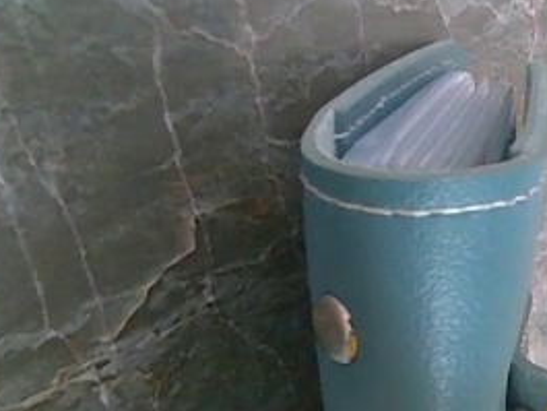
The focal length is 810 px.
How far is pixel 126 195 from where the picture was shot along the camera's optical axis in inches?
3.91

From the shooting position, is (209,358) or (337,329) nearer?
(337,329)

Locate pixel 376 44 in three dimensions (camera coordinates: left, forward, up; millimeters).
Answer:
(-16, 126, 24)

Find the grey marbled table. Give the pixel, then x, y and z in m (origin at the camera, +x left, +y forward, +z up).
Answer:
(9, 112), at (0.026, 0.089, 0.009)

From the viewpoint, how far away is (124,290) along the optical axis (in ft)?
0.330

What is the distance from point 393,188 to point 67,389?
0.049 m

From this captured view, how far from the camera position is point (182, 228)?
0.105 meters

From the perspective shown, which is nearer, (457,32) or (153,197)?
(153,197)

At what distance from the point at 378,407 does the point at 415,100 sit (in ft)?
0.170

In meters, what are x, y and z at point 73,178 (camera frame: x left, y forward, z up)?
(0.022, 0.094, 0.003)

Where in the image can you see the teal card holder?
(411,350)

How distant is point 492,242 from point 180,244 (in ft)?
0.149

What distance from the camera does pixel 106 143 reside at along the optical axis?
97 millimetres

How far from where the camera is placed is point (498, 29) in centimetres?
14.8

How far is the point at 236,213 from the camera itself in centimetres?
11.1

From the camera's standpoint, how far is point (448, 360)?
7.5 cm

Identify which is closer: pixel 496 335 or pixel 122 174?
pixel 496 335

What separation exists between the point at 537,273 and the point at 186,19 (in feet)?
0.341

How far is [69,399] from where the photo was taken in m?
0.097

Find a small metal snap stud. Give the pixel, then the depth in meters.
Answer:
(337,331), 0.077 meters
